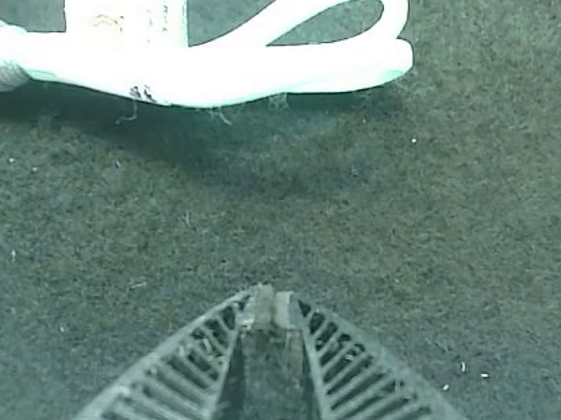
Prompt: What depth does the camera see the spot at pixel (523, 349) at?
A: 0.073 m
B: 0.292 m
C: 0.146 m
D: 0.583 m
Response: C

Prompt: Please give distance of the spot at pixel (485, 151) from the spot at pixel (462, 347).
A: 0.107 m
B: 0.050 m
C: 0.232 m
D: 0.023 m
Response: B

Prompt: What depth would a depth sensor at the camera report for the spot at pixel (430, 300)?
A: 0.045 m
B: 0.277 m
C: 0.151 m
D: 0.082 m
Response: C

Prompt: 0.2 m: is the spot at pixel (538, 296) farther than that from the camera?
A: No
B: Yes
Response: A

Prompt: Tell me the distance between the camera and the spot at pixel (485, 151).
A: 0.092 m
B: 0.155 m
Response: B

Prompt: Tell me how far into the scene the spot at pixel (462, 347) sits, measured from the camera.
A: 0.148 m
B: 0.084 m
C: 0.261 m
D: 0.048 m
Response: A

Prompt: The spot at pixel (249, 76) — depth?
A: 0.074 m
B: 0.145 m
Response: B

